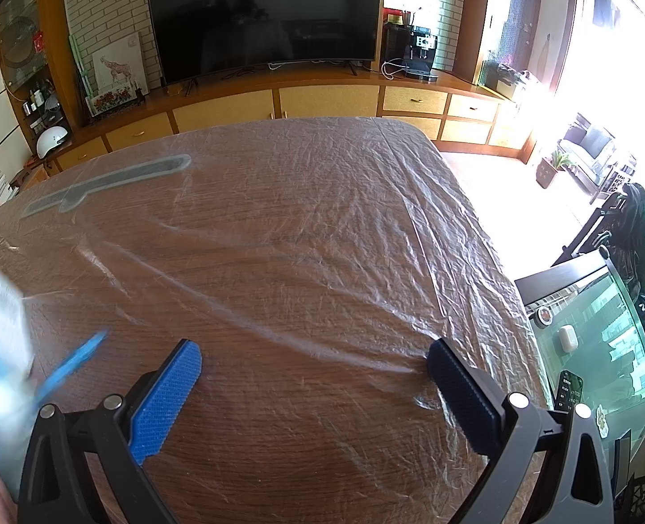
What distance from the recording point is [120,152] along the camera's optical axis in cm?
23.0

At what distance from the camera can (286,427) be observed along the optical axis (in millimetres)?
93

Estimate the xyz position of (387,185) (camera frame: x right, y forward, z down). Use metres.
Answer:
(0.045, 0.182, -0.053)

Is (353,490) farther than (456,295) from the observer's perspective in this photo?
No

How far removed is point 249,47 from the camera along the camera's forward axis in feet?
3.71

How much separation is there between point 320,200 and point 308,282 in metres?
0.06

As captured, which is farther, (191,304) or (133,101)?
(133,101)

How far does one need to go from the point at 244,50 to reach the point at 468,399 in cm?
168.1

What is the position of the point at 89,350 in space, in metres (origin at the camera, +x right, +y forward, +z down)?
(-0.122, 0.100, 0.045)

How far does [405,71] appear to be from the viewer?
1.31 metres

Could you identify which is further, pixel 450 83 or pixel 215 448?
pixel 450 83

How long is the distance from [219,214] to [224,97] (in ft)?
4.44

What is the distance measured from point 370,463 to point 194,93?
1.64 meters

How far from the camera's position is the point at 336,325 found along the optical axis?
0.398ft

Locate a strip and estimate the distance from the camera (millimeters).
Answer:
(106, 182), 195 millimeters

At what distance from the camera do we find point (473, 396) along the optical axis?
69 mm

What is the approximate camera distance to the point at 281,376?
106 millimetres

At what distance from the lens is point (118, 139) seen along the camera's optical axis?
113.7 centimetres
